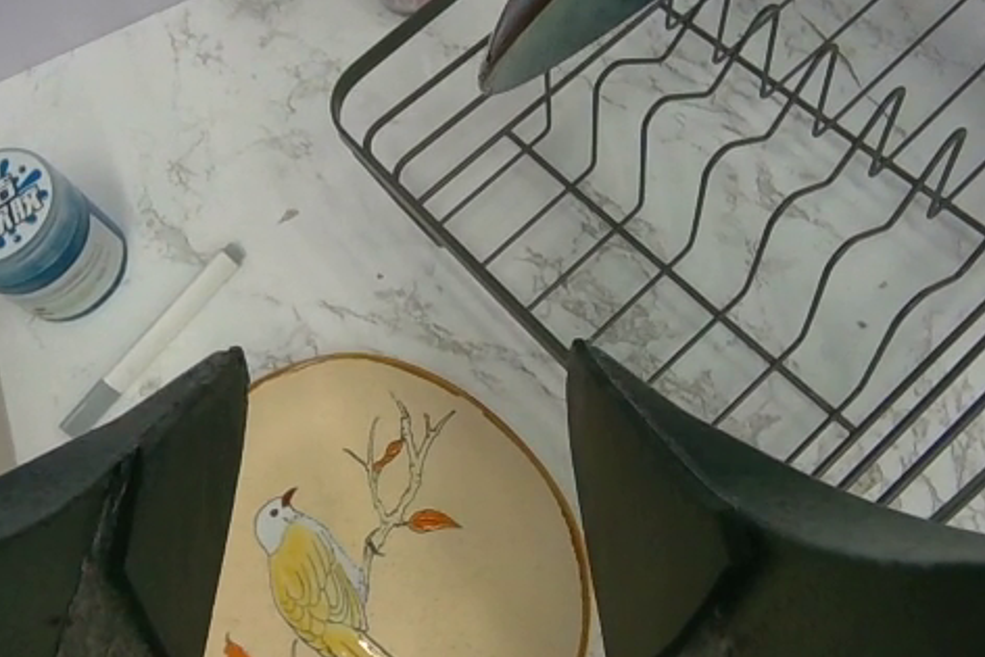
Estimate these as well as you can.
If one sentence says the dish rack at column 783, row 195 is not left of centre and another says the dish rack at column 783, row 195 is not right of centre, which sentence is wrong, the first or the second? the second
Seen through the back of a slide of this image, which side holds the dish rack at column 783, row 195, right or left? left
